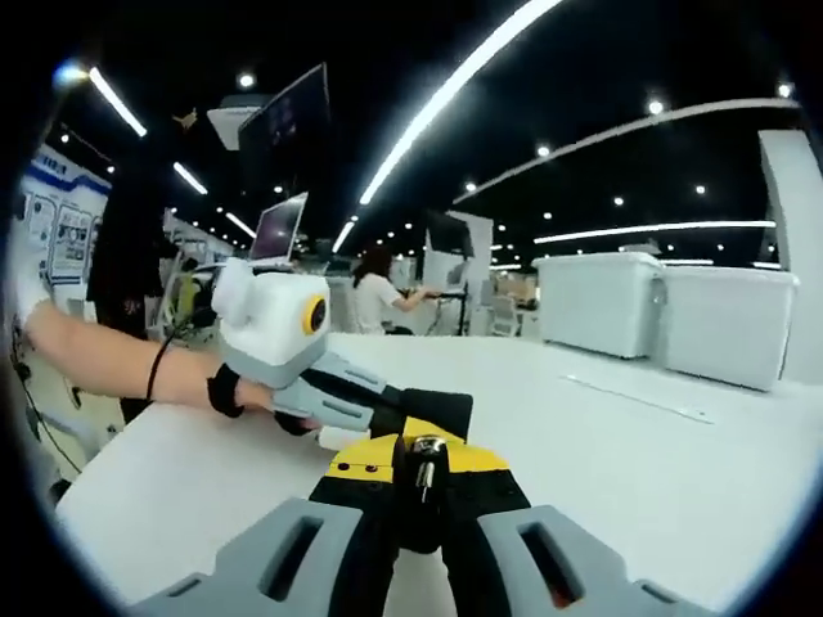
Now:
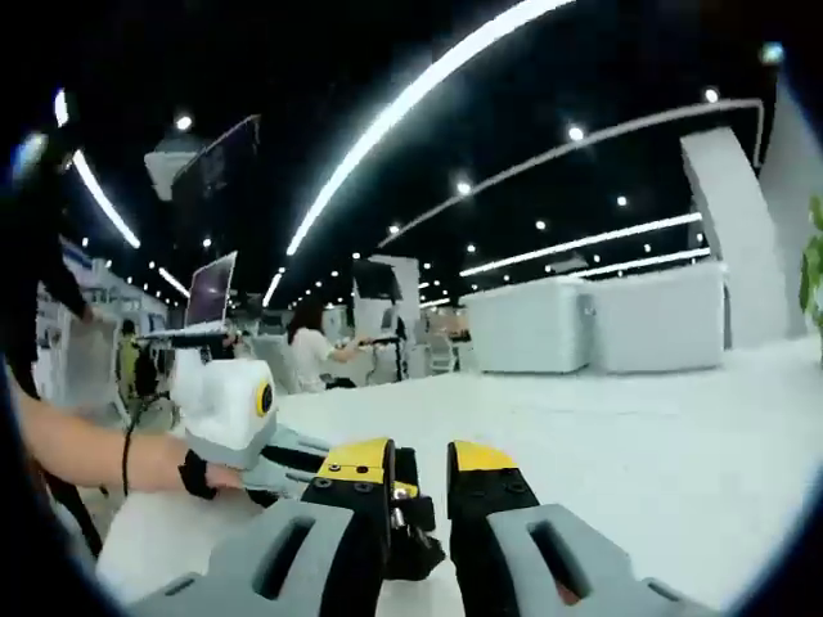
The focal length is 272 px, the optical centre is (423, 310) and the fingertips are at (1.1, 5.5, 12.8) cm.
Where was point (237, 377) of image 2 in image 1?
[286, 288]
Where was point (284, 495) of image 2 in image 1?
[316, 423]
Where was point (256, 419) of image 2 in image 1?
[301, 336]
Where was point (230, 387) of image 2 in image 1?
[277, 297]
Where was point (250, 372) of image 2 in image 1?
[301, 284]
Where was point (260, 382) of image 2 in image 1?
[312, 296]
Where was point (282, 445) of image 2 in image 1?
[327, 370]
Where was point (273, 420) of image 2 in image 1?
[321, 343]
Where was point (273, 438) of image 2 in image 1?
[318, 363]
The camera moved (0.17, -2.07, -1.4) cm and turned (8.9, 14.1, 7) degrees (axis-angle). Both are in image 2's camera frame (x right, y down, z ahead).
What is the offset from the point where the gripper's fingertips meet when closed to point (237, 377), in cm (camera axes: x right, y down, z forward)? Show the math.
Match in image 1: (286, 288)
Lens distortion: too large to triangulate
Estimated depth ≈ 14.4 cm
Right of the camera ≈ -12.2 cm
Down from the camera ≈ 4.4 cm
Offset = (right, down, depth) - fingertips = (-12.2, 4.4, 14.4) - (1.1, 5.5, 12.8) = (-13.3, -1.1, 1.6) cm
Is that point where the fingertips would close? no
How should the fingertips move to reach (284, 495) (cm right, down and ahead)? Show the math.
Match in image 1: (316, 423)
Lens distortion: too large to triangulate
Estimated depth ≈ 13.3 cm
Right of the camera ≈ -9.3 cm
Down from the camera ≈ 12.5 cm
Offset = (right, down, depth) - fingertips = (-9.3, 12.5, 13.3) - (1.1, 5.5, 12.8) = (-10.4, 7.0, 0.5) cm
Is that point where the fingertips would close? no
